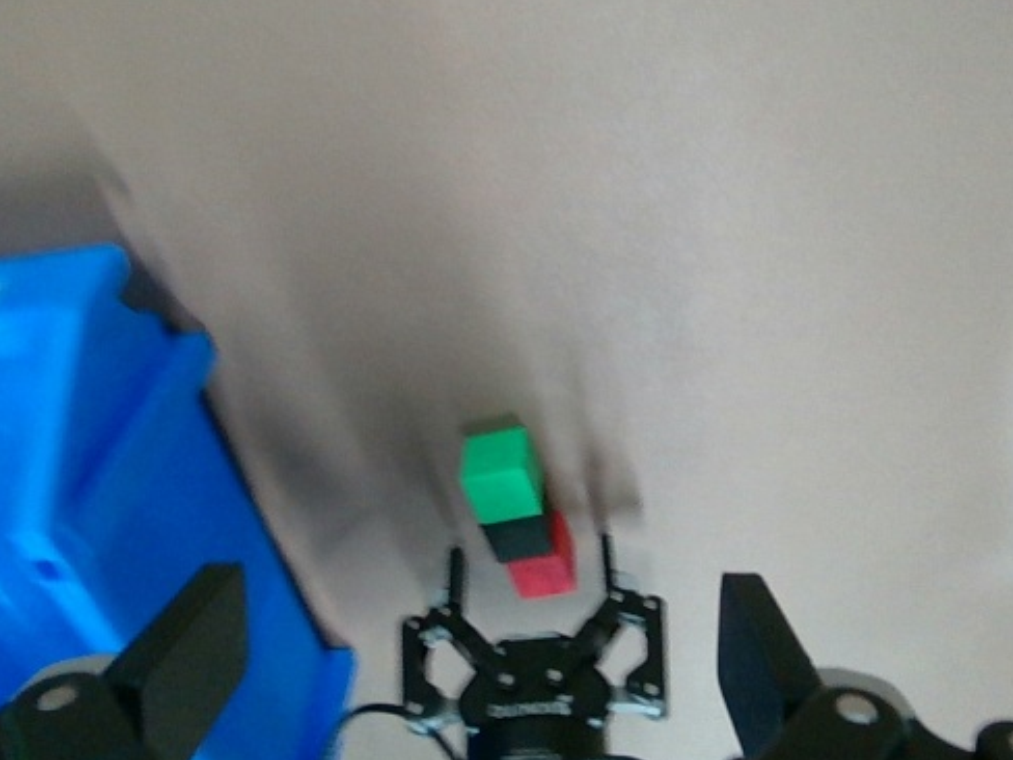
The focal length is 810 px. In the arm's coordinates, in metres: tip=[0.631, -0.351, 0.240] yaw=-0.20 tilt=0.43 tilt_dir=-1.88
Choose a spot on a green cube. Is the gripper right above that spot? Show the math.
Green cube: pixel (501, 470)
Going straight down, the gripper lands at: (535, 196)
Offset right in the image ≈ -0.020 m
Offset up in the image ≈ -0.144 m
Image right, in the arm's axes = (cos(yaw), sin(yaw)) = (cos(-0.20), sin(-0.20)) = (0.980, -0.199)
Image up, in the arm's axes = (-sin(yaw), cos(yaw)) = (0.199, 0.980)
Move = offset right × image right + offset up × image up = -0.020 × (0.980, -0.199) + (-0.144) × (0.199, 0.980) = (-0.048, -0.137) m
Goal = tip + move = (0.631, -0.351) + (-0.048, -0.137) = (0.583, -0.488) m
Length of the move = √((-0.048)² + (-0.137)²) = 0.145 m
Lined up (within 0.02 m)? 0.145 ≥ 0.02, so no
